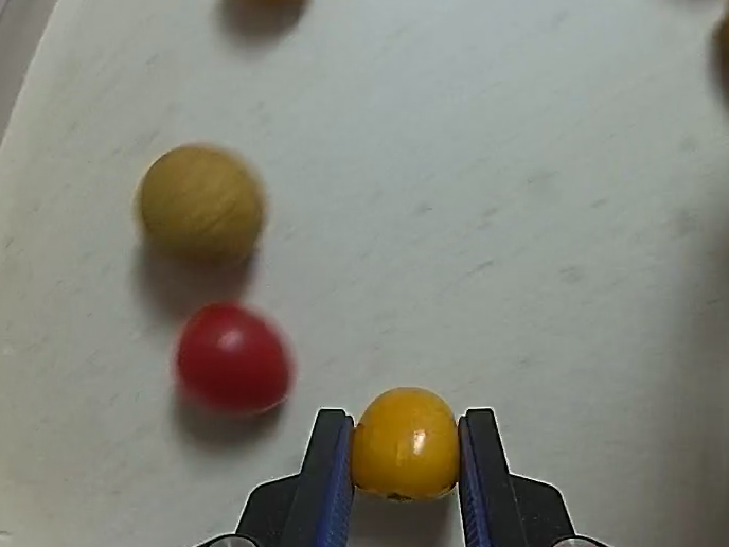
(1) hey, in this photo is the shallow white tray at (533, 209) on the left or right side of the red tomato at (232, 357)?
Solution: right
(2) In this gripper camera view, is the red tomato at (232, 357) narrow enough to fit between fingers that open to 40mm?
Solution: yes
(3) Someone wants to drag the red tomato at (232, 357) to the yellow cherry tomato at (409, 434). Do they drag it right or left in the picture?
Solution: right
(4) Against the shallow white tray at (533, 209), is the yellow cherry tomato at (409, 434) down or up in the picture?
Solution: down
